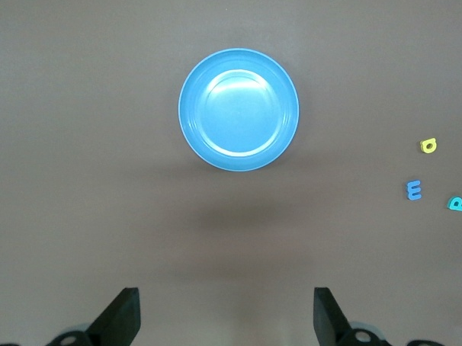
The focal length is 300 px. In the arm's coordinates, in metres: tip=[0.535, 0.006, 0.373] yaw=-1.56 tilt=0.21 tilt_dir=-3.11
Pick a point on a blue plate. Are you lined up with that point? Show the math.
Blue plate: at (238, 112)
Where the gripper would land: (239, 156)
Error right in the image ≈ 0.000 m
Error up in the image ≈ 0.074 m
Image right, in the arm's axes = (cos(yaw), sin(yaw)) = (cos(-1.56), sin(-1.56)) = (0.011, -1.000)
Image up, in the arm's axes = (-sin(yaw), cos(yaw)) = (1.000, 0.011)
Move = error right × image right + error up × image up = 0.000 × (0.011, -1.000) + 0.074 × (1.000, 0.011) = (0.074, 0.001) m
Goal = tip + move = (0.535, 0.006) + (0.074, 0.001) = (0.609, 0.007) m
Length of the move = √(0.074² + 0.001²) = 0.074 m
Lined up (within 0.02 m)? 0.074 ≥ 0.02, so no
